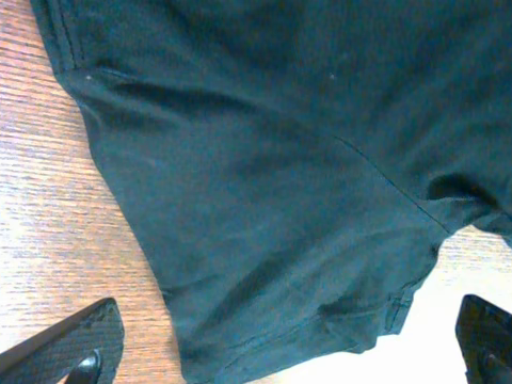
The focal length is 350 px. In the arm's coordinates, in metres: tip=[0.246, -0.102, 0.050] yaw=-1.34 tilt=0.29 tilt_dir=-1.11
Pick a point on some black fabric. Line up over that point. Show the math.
Black fabric: at (318, 129)
Where the gripper would land: (250, 216)
Gap right in the image ≈ 0.030 m
Gap up in the image ≈ 0.036 m
Image right, in the arm's axes = (cos(yaw), sin(yaw)) = (cos(-1.34), sin(-1.34)) = (0.229, -0.973)
Image up, in the arm's axes = (-sin(yaw), cos(yaw)) = (0.973, 0.229)
Move = gap right * image right + gap up * image up = 0.030 * (0.229, -0.973) + 0.036 * (0.973, 0.229) = (0.042, -0.021) m
Target = tip + move = (0.246, -0.102) + (0.042, -0.021) = (0.288, -0.123) m
Distance to move = sqrt(0.042^2 + (-0.021)^2) = 0.047 m
Lined up before the move (within 0.02 m)? 0.047 >= 0.02, so no
